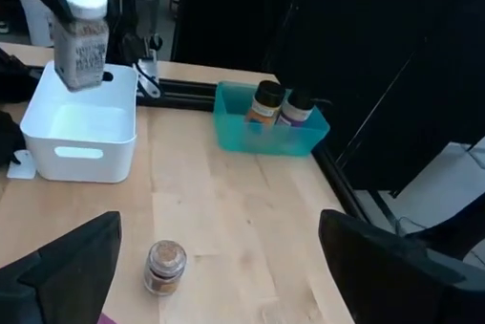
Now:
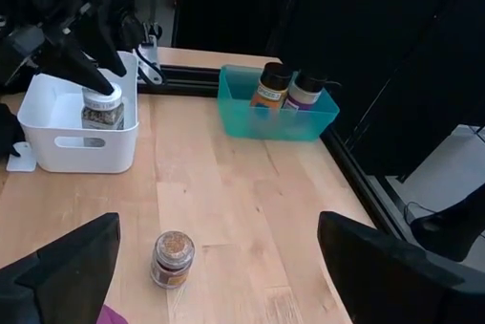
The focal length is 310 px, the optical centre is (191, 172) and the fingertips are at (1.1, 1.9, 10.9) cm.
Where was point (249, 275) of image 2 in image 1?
[238, 285]
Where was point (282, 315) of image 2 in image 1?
out of view
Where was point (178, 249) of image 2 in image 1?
[171, 258]
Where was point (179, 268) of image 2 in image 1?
[171, 275]
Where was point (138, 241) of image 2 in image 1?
[132, 249]
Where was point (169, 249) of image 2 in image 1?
[162, 258]
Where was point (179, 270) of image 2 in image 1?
[171, 278]
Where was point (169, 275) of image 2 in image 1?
[161, 283]
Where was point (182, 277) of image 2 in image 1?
[174, 285]
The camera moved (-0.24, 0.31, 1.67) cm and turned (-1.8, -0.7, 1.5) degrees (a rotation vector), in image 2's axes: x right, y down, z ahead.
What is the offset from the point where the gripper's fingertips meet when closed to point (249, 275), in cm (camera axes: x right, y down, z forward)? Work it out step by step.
Same point in image 1: (238, 285)
Lens distortion: small
With the camera's turn undone = (238, 285) rotated by (1.8, 0.7, -1.5) degrees = (244, 273)
Parallax in x = 244 − 249 = -5 px, too small to triangulate
Depth by eye ≈ 35.0 cm
Right of the camera ≈ 6.7 cm
Down from the camera ≈ 11.7 cm
From the fingertips = (right, down, depth) − fingertips = (6.7, 11.7, 35.0) − (1.1, 1.9, 10.9) = (5.6, 9.8, 24.1) cm
Would the fingertips close on that exact spot? no
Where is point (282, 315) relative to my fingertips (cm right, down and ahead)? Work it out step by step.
Same point in image 1: out of view, so can't triangulate
Depth by eye ≈ 32.4 cm
Right of the camera ≈ 9.6 cm
Down from the camera ≈ 15.1 cm
From the fingertips = (right, down, depth) − fingertips = (9.6, 15.1, 32.4) − (1.1, 1.9, 10.9) = (8.5, 13.2, 21.5) cm
Would the fingertips close on that exact spot? no
